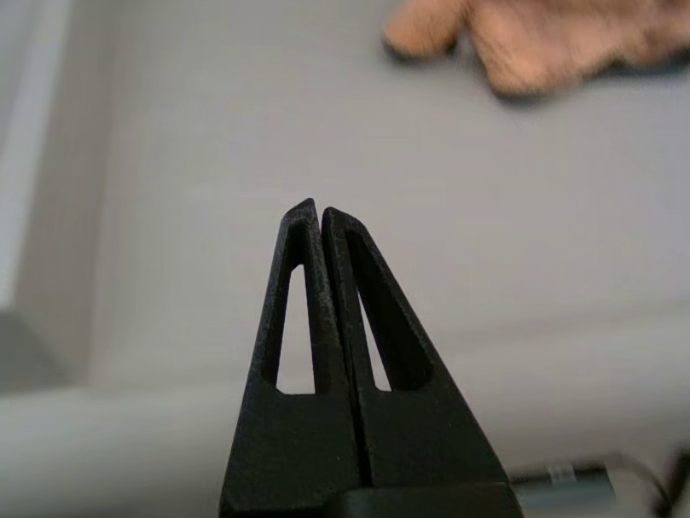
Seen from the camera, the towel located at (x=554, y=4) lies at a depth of 296 mm.
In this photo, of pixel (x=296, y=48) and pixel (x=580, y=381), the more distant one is pixel (x=296, y=48).
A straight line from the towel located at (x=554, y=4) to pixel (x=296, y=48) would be 140 mm long.
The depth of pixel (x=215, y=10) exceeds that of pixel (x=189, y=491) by 145 mm.
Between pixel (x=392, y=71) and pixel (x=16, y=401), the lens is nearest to pixel (x=16, y=401).
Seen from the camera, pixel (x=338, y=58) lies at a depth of 314 mm.
